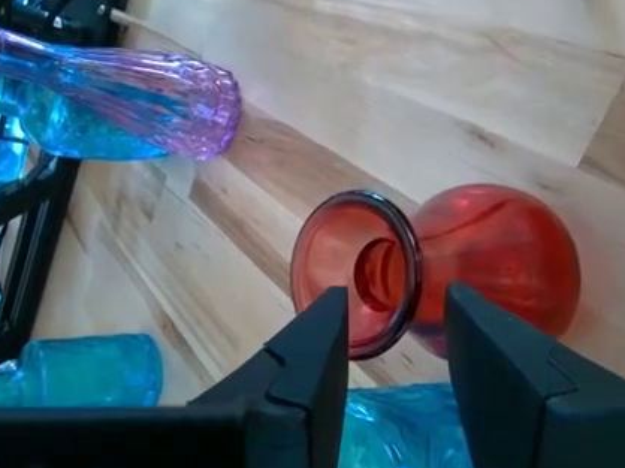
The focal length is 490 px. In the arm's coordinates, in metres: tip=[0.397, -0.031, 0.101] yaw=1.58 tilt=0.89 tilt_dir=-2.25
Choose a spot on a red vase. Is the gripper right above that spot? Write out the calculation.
Red vase: at (485, 238)
Where the gripper would land: (413, 305)
Gap right in the picture ≈ -0.007 m, after correcting for the viewing angle (in raw pixels, the point is right of the landing spot)
Gap up in the picture ≈ 0.020 m
Picture right, in the arm's axes = (cos(yaw), sin(yaw)) = (cos(1.58), sin(1.58)) = (-0.009, 1.000)
Picture up, in the arm's axes = (-sin(yaw), cos(yaw)) = (-1.000, -0.009)
Move = gap right × picture right + gap up × picture up = -0.007 × (-0.009, 1.000) + 0.020 × (-1.000, -0.009) = (-0.020, -0.007) m
New position = tip + move = (0.397, -0.031) + (-0.020, -0.007) = (0.377, -0.038) m
Length of the move = √((-0.020)² + (-0.007)²) = 0.021 m
Lined up (within 0.02 m)? 0.021 ≥ 0.02, so no
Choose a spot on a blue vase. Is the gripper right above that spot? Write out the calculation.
Blue vase: at (63, 124)
Where the gripper would land: (413, 305)
Gap right in the picture ≈ -0.281 m
Gap up in the picture ≈ 0.116 m
Picture right, in the arm's axes = (cos(yaw), sin(yaw)) = (cos(1.58), sin(1.58)) = (-0.009, 1.000)
Picture up, in the arm's axes = (-sin(yaw), cos(yaw)) = (-1.000, -0.009)
Move = gap right × picture right + gap up × picture up = -0.281 × (-0.009, 1.000) + 0.116 × (-1.000, -0.009) = (-0.113, -0.282) m
New position = tip + move = (0.397, -0.031) + (-0.113, -0.282) = (0.284, -0.313) m
Length of the move = √((-0.113)² + (-0.282)²) = 0.304 m
Lined up (within 0.02 m)? 0.304 ≥ 0.02, so no
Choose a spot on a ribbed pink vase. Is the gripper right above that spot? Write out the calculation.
Ribbed pink vase: at (159, 93)
Where the gripper would land: (413, 305)
Gap right in the picture ≈ -0.223 m
Gap up in the picture ≈ 0.131 m
Picture right, in the arm's axes = (cos(yaw), sin(yaw)) = (cos(1.58), sin(1.58)) = (-0.009, 1.000)
Picture up, in the arm's axes = (-sin(yaw), cos(yaw)) = (-1.000, -0.009)
Move = gap right × picture right + gap up × picture up = -0.223 × (-0.009, 1.000) + 0.131 × (-1.000, -0.009) = (-0.129, -0.224) m
New position = tip + move = (0.397, -0.031) + (-0.129, -0.224) = (0.268, -0.255) m
Length of the move = √((-0.129)² + (-0.224)²) = 0.258 m
Lined up (within 0.02 m)? 0.258 ≥ 0.02, so no
